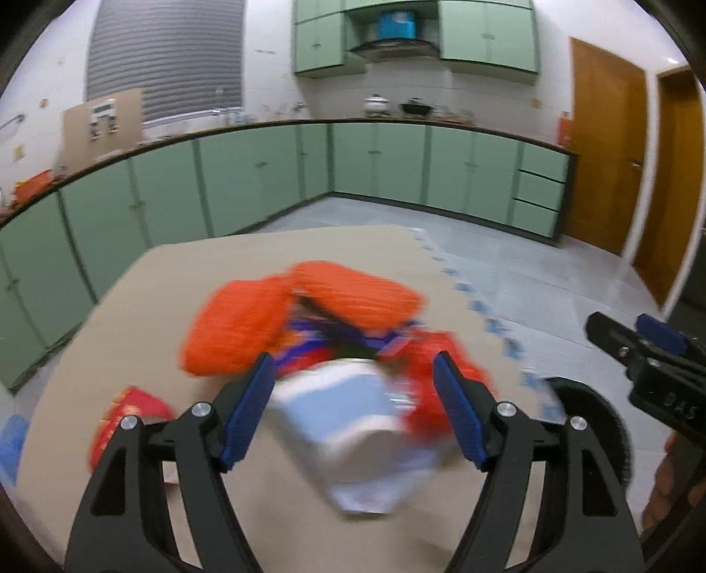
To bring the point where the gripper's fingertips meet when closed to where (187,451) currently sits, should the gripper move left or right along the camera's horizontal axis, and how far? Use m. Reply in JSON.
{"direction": "left", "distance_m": 0.043}

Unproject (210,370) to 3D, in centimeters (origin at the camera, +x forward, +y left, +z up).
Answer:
(16.2, 10.1, -5.6)

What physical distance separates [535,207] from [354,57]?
7.149 ft

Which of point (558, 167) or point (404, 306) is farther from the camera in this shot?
point (558, 167)

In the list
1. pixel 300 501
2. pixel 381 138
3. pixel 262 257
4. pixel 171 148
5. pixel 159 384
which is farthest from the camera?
pixel 381 138

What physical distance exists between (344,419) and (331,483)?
4.5cm

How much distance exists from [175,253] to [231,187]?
139.9cm

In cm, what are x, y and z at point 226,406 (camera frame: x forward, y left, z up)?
(7.3, 4.1, -3.7)

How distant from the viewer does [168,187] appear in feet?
3.917

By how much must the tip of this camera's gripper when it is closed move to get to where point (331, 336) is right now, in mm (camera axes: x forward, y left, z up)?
(92, 21, -4)

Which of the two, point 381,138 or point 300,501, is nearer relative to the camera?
point 300,501

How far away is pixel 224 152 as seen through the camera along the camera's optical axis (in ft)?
4.692

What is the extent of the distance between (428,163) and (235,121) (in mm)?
1710

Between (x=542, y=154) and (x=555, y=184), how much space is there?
246mm

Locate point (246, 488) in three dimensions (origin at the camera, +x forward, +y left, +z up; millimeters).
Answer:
(134, 73, -133)

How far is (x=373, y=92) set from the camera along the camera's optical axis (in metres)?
2.320

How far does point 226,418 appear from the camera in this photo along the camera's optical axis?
68 mm

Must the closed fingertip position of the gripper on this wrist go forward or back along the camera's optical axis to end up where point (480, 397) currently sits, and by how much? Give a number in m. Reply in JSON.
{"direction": "back", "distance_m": 0.052}

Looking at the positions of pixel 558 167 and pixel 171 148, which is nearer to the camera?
pixel 171 148

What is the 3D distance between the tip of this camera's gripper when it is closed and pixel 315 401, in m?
0.045

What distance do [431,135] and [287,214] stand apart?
53.41 inches

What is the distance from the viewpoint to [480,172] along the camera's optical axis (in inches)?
70.90

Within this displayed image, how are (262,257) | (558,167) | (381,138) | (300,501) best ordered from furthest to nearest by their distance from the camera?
(381,138) → (558,167) → (262,257) → (300,501)

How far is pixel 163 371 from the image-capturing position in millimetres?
211

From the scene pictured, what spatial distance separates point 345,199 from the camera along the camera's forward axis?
8.241 feet

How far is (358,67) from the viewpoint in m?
2.076

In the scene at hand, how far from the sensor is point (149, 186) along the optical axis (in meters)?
1.084
